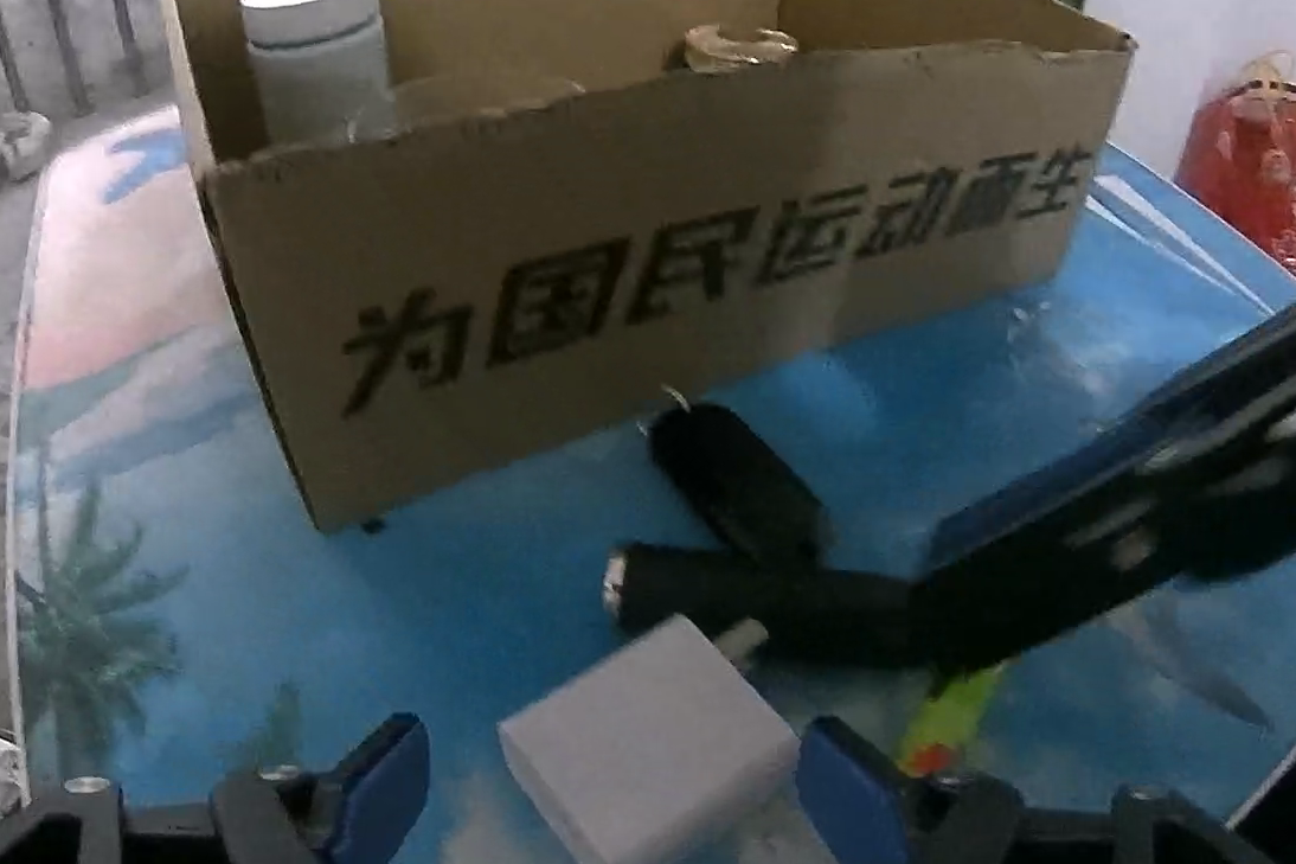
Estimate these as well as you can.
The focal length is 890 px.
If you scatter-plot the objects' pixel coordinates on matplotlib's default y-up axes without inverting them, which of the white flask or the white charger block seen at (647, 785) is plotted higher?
the white charger block
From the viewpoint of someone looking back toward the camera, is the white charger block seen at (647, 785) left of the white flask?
yes
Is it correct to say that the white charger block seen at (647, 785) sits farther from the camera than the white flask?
no
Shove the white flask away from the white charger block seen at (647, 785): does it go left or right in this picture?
left
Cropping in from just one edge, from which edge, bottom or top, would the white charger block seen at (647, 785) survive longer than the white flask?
top
